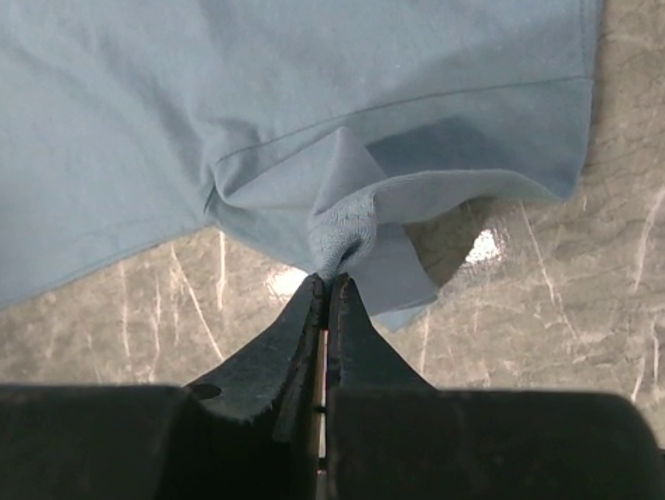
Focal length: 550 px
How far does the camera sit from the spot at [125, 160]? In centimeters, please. around 33.9 centimeters
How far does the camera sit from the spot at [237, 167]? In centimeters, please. around 29.9 centimeters
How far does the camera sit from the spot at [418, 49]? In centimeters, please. around 24.3 centimeters
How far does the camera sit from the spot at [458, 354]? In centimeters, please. around 28.1 centimeters
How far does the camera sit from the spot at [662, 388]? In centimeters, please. around 24.2 centimeters
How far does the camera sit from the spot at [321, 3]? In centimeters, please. around 25.6 centimeters
